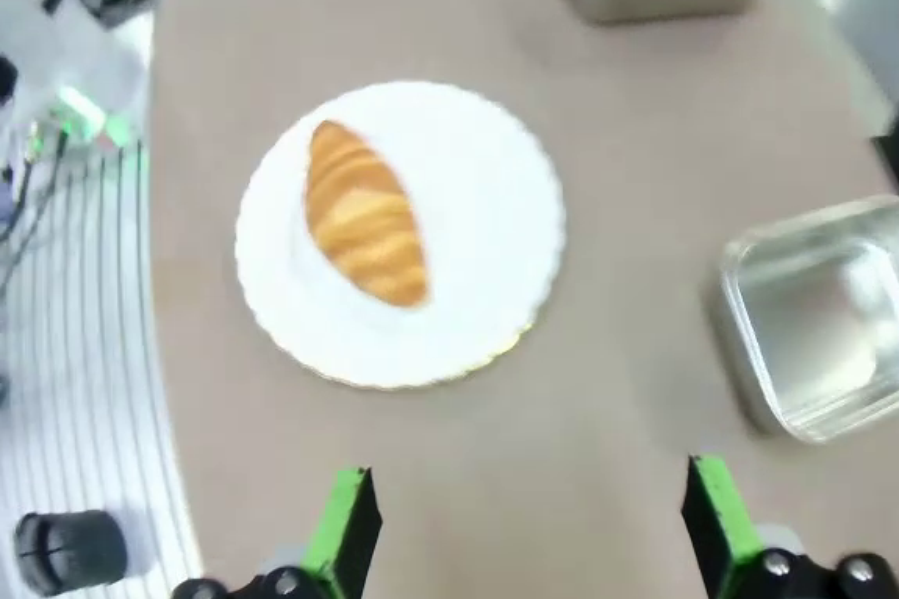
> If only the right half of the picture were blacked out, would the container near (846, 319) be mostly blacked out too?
Yes.
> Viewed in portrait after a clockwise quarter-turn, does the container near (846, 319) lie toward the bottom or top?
Bottom.
